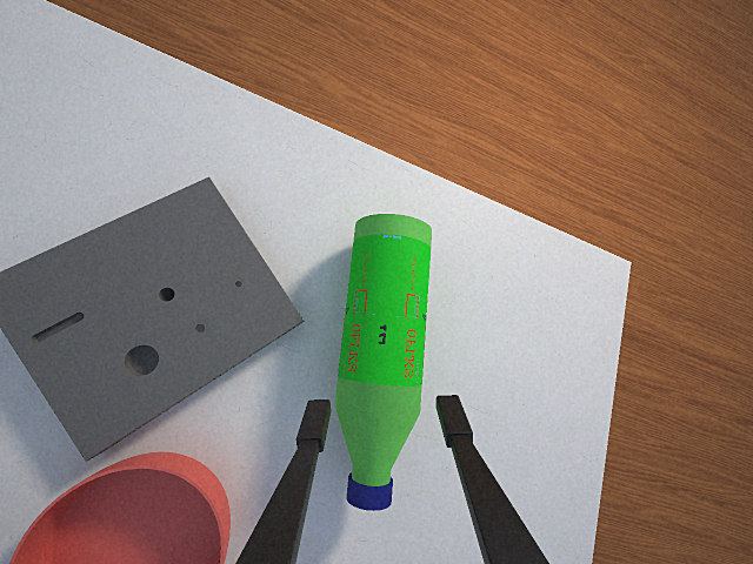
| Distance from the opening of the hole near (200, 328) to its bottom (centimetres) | 0.3 |
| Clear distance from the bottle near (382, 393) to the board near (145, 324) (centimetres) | 2.9 |
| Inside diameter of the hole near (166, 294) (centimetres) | 1.0 |
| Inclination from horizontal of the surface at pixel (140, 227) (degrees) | 0 |
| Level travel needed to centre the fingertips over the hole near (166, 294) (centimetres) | 14.0 |
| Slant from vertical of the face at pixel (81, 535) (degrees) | 90 |
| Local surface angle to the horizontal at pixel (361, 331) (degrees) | 44 |
